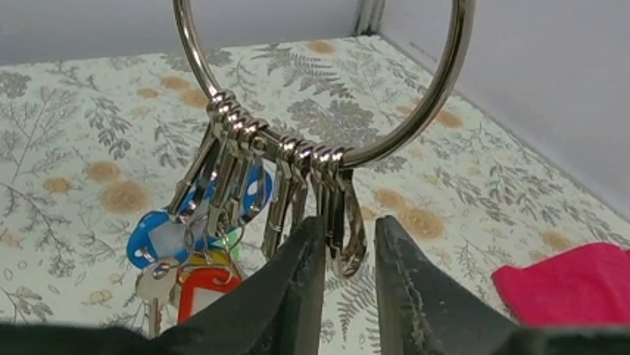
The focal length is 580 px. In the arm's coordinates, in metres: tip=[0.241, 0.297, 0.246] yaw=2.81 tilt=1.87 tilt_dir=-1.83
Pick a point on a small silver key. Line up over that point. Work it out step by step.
Small silver key: at (158, 283)
Going straight down, the gripper lands at: (351, 228)
Offset right in the image ≈ -0.050 m
Offset up in the image ≈ 0.004 m
Image right, in the arm's axes = (cos(yaw), sin(yaw)) = (cos(2.81), sin(2.81)) = (-0.946, 0.326)
Image up, in the arm's axes = (-sin(yaw), cos(yaw)) = (-0.326, -0.946)
Move = offset right × image right + offset up × image up = -0.050 × (-0.946, 0.326) + 0.004 × (-0.326, -0.946) = (0.046, -0.020) m
Target = tip + move = (0.241, 0.297) + (0.046, -0.020) = (0.287, 0.277) m
Distance to move = √(0.046² + (-0.020)²) = 0.050 m
Lined up before the move (within 0.02 m)? 0.050 ≥ 0.02, so no
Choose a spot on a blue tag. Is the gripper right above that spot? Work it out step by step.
Blue tag: at (158, 237)
Going straight down, the gripper lands at: (351, 228)
Offset right in the image ≈ -0.051 m
Offset up in the image ≈ 0.007 m
Image right, in the arm's axes = (cos(yaw), sin(yaw)) = (cos(2.81), sin(2.81)) = (-0.946, 0.326)
Image up, in the arm's axes = (-sin(yaw), cos(yaw)) = (-0.326, -0.946)
Move = offset right × image right + offset up × image up = -0.051 × (-0.946, 0.326) + 0.007 × (-0.326, -0.946) = (0.046, -0.023) m
Target = tip + move = (0.241, 0.297) + (0.046, -0.023) = (0.287, 0.274) m
Distance to move = √(0.046² + (-0.023)²) = 0.051 m
Lined up (within 0.02 m)? 0.051 ≥ 0.02, so no
